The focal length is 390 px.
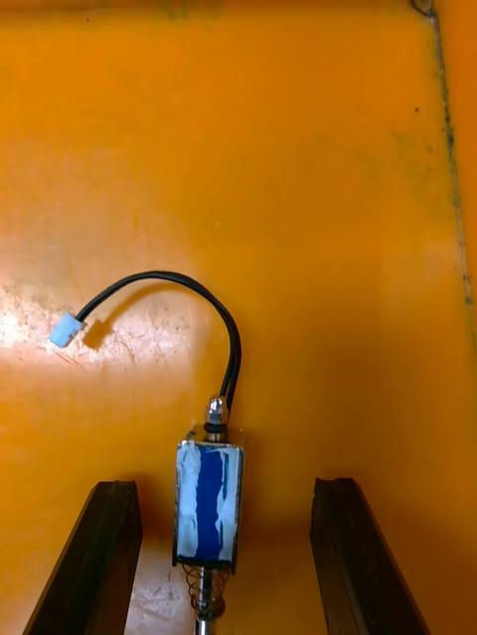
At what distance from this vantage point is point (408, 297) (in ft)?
0.37

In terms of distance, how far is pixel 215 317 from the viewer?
4.37 inches

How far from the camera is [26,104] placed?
113 millimetres

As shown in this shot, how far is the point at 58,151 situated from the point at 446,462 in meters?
0.14

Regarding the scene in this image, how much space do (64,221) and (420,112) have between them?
11.1 cm

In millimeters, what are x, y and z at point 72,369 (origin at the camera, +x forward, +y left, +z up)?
(108, 44, -17)

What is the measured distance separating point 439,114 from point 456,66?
1.3 centimetres

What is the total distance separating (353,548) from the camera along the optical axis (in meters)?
0.08

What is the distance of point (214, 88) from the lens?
115 millimetres

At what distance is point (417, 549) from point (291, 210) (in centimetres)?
10.3

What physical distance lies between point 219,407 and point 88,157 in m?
0.08

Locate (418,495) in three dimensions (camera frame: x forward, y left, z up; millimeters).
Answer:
(110, -54, -54)

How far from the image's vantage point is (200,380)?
0.11 m

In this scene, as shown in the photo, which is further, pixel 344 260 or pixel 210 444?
pixel 344 260

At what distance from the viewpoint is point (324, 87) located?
117mm

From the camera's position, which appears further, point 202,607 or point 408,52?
point 408,52

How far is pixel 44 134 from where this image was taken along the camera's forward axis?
0.11 meters

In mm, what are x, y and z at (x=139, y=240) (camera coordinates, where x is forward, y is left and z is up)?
(111, 25, 19)

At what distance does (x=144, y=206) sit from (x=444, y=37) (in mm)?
105

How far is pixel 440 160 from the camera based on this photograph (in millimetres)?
117

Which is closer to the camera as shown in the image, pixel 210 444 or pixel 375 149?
pixel 210 444
